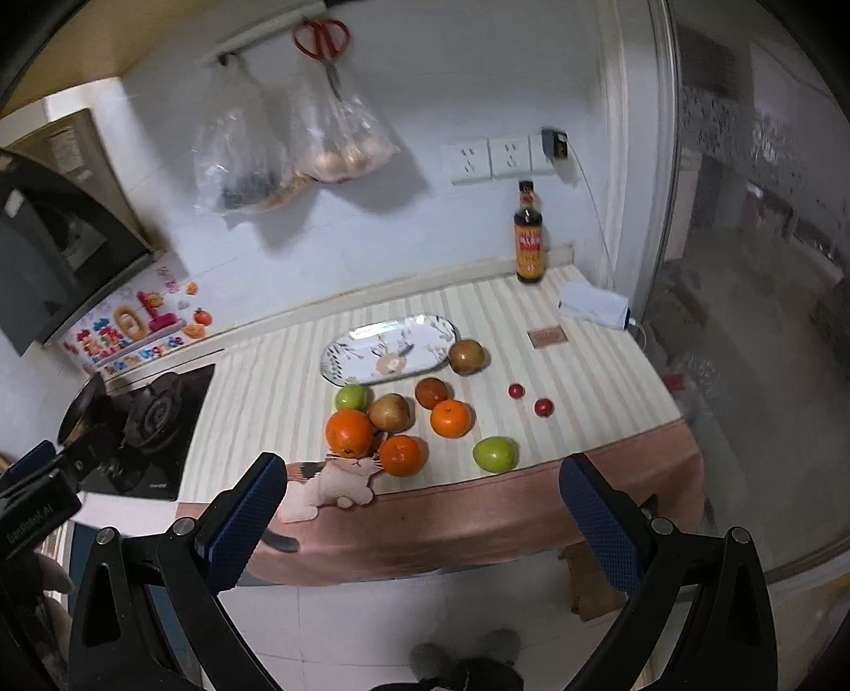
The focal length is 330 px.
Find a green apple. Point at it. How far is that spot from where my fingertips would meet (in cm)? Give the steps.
Where the fingertips would meet: at (425, 452), depth ~ 12.9 cm
Green apple: at (495, 454), depth ~ 43.5 cm
Ahead = object depth - fingertip depth = 43.5 - 12.9 = 30.6 cm
Right of the fingertips ~ 9.9 cm
Down from the fingertips ~ 9.1 cm
Distance = sqrt(ahead**2 + right**2 + down**2) = sqrt(30.6**2 + 9.9**2 + 9.1**2) = 33.4 cm
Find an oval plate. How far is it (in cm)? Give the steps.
Pixel: (345, 345)
Opposite edges: (319, 365), (458, 336)
Apparent size = sqrt((458 - 319)**2 + (365 - 336)**2) = 142 px
Actual size ~ 27.9 cm
Distance from the camera = focal length * actual size / apparent size = 330 * 27.9 / 142 = 64.8 cm
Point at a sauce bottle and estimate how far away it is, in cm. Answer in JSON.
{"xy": [530, 238], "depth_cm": 62.5}
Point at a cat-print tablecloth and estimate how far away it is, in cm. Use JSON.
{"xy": [477, 510], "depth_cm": 41.9}
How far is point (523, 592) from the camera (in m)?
0.878
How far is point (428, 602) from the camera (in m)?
0.909
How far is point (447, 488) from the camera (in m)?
0.450
